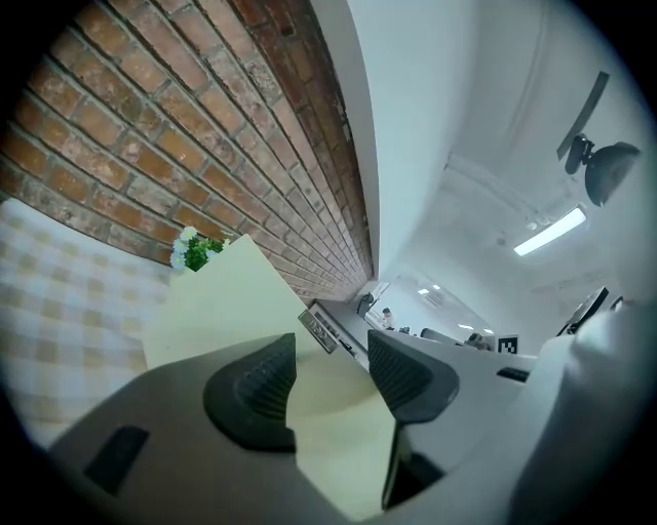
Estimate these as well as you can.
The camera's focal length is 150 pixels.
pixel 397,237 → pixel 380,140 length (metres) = 1.31
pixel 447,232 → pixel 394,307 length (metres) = 2.60
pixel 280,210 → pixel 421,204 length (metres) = 1.66
